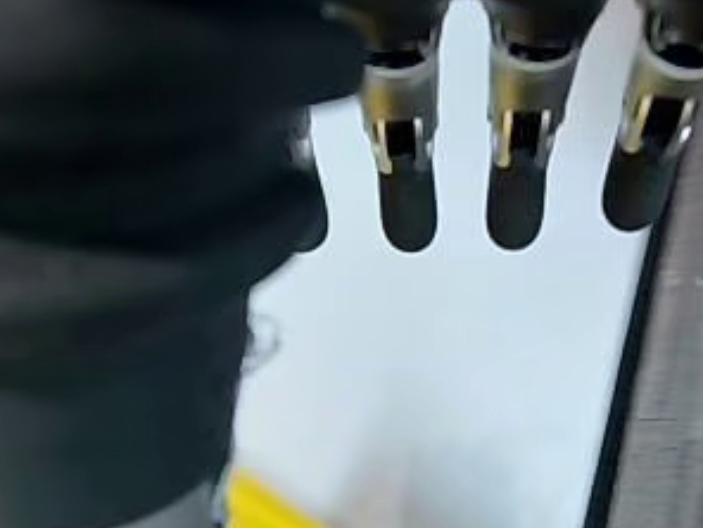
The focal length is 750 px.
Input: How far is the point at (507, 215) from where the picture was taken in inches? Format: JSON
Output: {"estimate_in": 7.7}
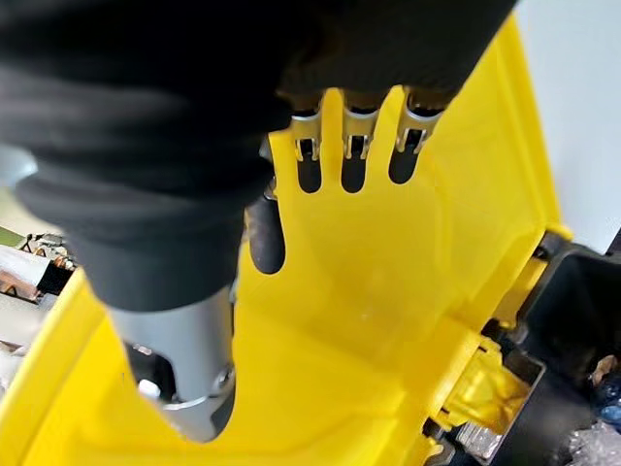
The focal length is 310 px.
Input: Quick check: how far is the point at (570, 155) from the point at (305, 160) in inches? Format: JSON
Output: {"estimate_in": 13.8}
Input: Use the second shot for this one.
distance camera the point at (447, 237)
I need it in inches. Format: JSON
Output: {"estimate_in": 9.9}
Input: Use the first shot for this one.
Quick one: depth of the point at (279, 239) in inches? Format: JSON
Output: {"estimate_in": 2.4}
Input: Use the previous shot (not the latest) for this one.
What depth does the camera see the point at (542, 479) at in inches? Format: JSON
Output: {"estimate_in": 26.4}
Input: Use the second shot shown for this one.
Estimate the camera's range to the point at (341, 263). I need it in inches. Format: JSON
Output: {"estimate_in": 8.3}
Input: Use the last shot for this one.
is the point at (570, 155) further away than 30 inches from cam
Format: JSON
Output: {"estimate": false}
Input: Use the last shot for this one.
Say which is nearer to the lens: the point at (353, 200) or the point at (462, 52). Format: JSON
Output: {"estimate": "point at (462, 52)"}
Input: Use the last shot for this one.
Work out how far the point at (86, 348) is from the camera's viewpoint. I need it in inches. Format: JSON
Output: {"estimate_in": 5.5}
